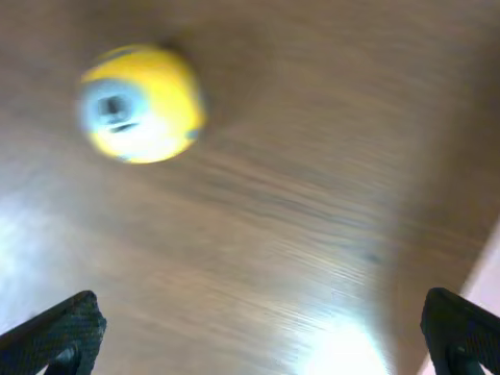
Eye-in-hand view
In the pointing direction, the distance still to close between the jaws and the yellow toy is 8.2 centimeters.
Before approaching the yellow toy, the arm must first move 5.5 centimeters to the left and 3.5 centimeters up.
